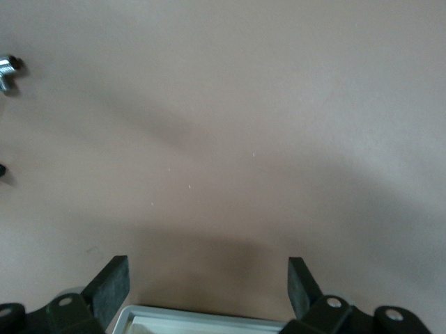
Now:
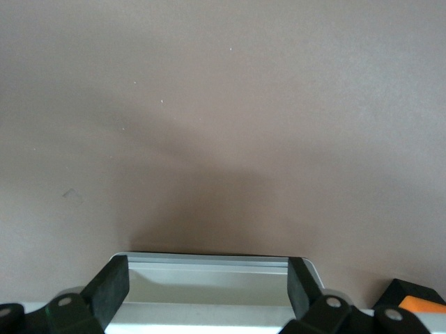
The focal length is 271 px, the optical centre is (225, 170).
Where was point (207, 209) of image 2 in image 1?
[214, 275]
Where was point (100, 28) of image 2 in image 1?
[148, 124]
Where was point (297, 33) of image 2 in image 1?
[309, 148]
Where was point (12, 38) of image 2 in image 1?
[72, 123]
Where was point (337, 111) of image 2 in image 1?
[335, 209]
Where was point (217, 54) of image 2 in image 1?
[242, 156]
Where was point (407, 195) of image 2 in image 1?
[386, 281]
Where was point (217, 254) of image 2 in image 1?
[217, 314]
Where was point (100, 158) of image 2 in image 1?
[126, 224]
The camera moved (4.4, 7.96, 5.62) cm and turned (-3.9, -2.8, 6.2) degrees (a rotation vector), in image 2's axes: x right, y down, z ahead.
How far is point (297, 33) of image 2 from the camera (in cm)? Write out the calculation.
Same point in image 1: (309, 148)
Lens distortion: small
Without the rotation = (309, 148) rotated by (3.9, 2.8, -6.2) degrees = (321, 119)
Shift in y = 119 - 33 = 86 px
Pixels from centre = 119 - 170 = -51 px
Depth = (focal length · move down - pixels from centre · move ahead) / shift = (271 · 7.96 - (-51) · 5.62) / 86 = (2157.16 - (-286.62)) / 86 = 2443.78 / 86 = 28.4 cm
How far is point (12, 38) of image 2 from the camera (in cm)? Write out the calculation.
Same point in image 1: (72, 123)
Lens distortion: small
Without the rotation = (72, 123) rotated by (3.9, 2.8, -6.2) degrees = (82, 121)
Shift in y = 121 - 38 = 83 px
Pixels from centre = 121 - 170 = -49 px
Depth = (focal length · move down - pixels from centre · move ahead) / shift = (271 · 7.96 - (-49) · 5.62) / 83 = (2157.16 - (-275.38)) / 83 = 2432.54 / 83 = 29.3 cm
